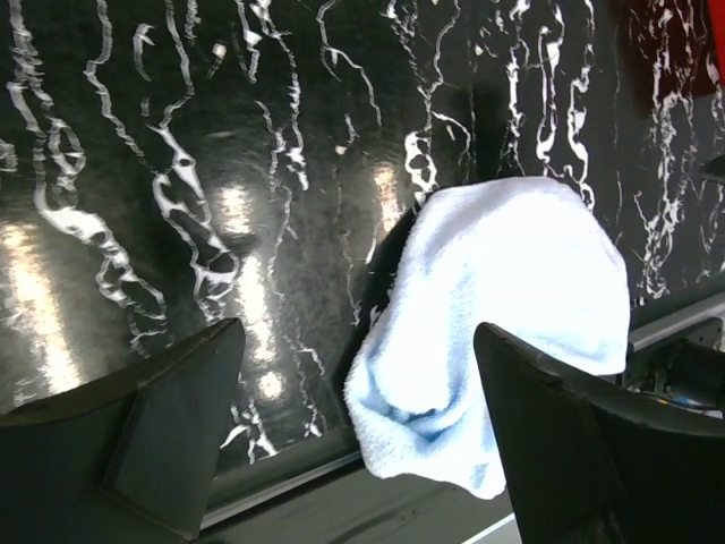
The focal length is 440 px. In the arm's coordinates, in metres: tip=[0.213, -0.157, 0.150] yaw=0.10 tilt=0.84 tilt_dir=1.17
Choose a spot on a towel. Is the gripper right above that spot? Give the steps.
Towel: at (512, 254)
Going straight down, the gripper lands at: (250, 273)
Offset right in the picture ≈ 0.181 m
Offset up in the picture ≈ 0.009 m
Picture right, in the arm's axes = (cos(yaw), sin(yaw)) = (cos(0.10), sin(0.10)) = (0.995, 0.100)
Picture up, in the arm's axes = (-sin(yaw), cos(yaw)) = (-0.100, 0.995)
Move = offset right × picture right + offset up × picture up = 0.181 × (0.995, 0.100) + 0.009 × (-0.100, 0.995) = (0.179, 0.027) m
Target = tip + move = (0.213, -0.157) + (0.179, 0.027) = (0.392, -0.130) m
Length of the move = √(0.179² + 0.027²) = 0.181 m
Lined up (within 0.02 m)? 0.181 ≥ 0.02, so no
